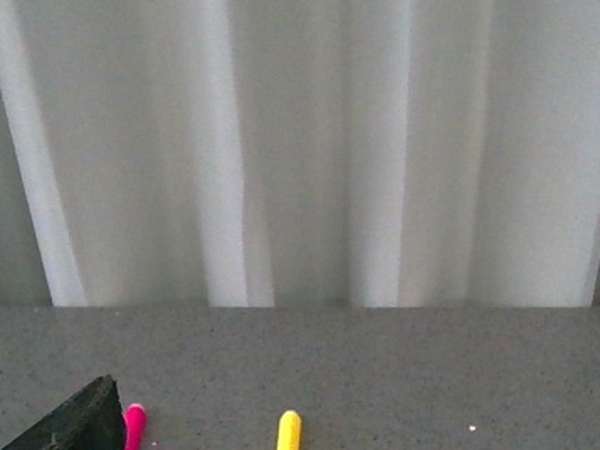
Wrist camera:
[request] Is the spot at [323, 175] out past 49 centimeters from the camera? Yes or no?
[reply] yes
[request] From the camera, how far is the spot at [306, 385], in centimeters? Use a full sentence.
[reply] From the lens, the spot at [306, 385] is about 54.8 centimeters away.
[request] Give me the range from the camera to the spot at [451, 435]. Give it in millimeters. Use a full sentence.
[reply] The camera sees the spot at [451, 435] at a depth of 488 millimeters.
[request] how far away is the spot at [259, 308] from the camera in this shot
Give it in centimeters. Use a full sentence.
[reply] The camera sees the spot at [259, 308] at a depth of 65.9 centimeters.
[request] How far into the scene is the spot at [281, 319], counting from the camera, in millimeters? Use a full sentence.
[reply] From the lens, the spot at [281, 319] is about 639 millimeters away.
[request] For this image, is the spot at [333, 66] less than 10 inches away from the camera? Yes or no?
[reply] no
